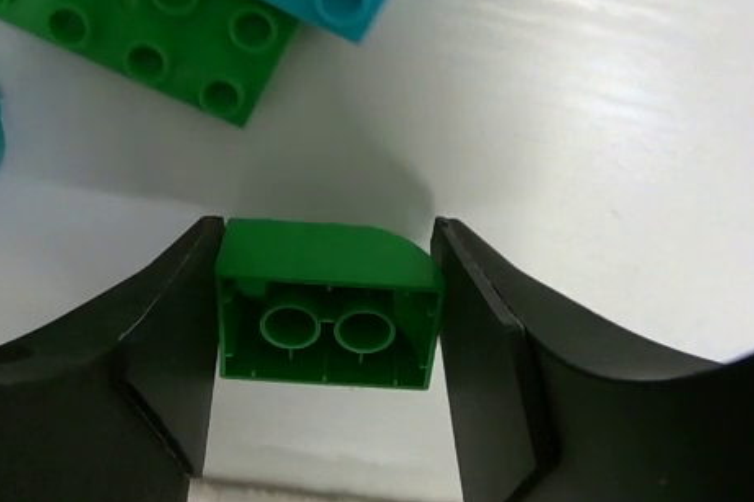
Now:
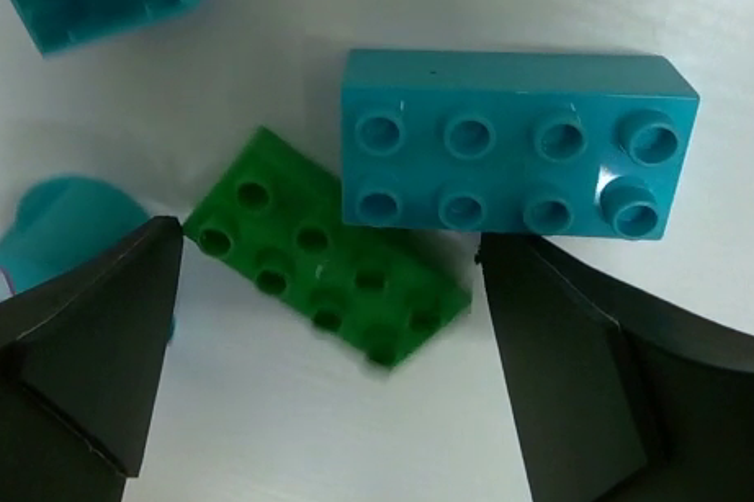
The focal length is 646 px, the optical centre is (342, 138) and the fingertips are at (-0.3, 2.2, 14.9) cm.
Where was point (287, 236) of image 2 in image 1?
out of view
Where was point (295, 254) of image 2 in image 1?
out of view
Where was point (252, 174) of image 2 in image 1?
out of view
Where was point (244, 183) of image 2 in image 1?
out of view
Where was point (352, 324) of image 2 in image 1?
[176, 63]
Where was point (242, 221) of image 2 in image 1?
out of view
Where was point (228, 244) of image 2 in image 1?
out of view
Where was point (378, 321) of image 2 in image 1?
[206, 51]
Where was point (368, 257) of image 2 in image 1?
out of view
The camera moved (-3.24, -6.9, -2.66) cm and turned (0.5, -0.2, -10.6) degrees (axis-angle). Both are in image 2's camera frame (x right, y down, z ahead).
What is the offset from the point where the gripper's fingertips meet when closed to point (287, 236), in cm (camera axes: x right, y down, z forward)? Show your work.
Match in image 1: out of view, so can't triangulate
Depth by eye ~ 14.4 cm
Right of the camera = (x - centre x) * depth / focal length = (287 - 342) * 14.4 / 646 = -1.2 cm
Down from the camera = (y - centre y) * depth / focal length = (236 - 138) * 14.4 / 646 = 2.2 cm
Offset = (right, down, depth) - fingertips = (-1.2, 2.2, 14.4) - (-0.3, 2.2, 14.9) = (-0.9, 0.0, -0.5) cm
Between the fingers? yes
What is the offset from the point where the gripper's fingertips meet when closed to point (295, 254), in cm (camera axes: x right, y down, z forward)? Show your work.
Match in image 1: out of view, so can't triangulate
Depth by eye ~ 14.6 cm
Right of the camera = (x - centre x) * depth / focal length = (295 - 342) * 14.6 / 646 = -1.1 cm
Down from the camera = (y - centre y) * depth / focal length = (254 - 138) * 14.6 / 646 = 2.6 cm
Offset = (right, down, depth) - fingertips = (-1.1, 2.6, 14.6) - (-0.3, 2.2, 14.9) = (-0.8, 0.4, -0.3) cm
Between the fingers? yes
